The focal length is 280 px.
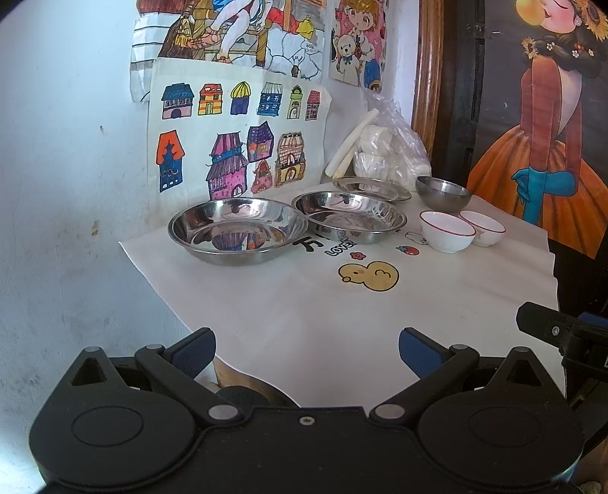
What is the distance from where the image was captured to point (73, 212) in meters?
0.252

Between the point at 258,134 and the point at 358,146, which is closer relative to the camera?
the point at 258,134

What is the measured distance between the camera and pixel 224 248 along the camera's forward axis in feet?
1.007

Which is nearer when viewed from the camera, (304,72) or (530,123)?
(304,72)

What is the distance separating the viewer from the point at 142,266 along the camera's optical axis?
0.275m

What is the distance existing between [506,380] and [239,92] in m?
0.452

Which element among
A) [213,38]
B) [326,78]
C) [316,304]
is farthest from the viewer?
[326,78]

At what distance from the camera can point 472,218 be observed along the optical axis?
0.440 metres

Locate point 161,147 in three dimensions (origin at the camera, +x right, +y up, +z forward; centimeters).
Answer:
(-18.9, 15.0, 31.5)

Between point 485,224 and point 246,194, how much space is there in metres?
0.423

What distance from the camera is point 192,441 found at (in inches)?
1.89

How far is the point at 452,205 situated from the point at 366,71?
0.399 meters

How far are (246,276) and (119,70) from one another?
294 millimetres

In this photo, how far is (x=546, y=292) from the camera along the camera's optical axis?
292 millimetres

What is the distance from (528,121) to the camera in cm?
64.6

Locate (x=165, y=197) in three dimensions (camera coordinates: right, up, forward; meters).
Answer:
(-0.195, 0.090, 0.352)

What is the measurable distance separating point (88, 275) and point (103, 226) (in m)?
0.070

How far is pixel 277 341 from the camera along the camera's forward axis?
20.9 cm

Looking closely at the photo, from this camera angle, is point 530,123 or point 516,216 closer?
point 530,123

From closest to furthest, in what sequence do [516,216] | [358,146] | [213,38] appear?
1. [213,38]
2. [358,146]
3. [516,216]

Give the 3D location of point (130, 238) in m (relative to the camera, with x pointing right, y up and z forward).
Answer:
(-0.233, 0.031, 0.322)

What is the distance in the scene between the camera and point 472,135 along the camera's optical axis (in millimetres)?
801

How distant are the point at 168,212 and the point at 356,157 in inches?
17.44
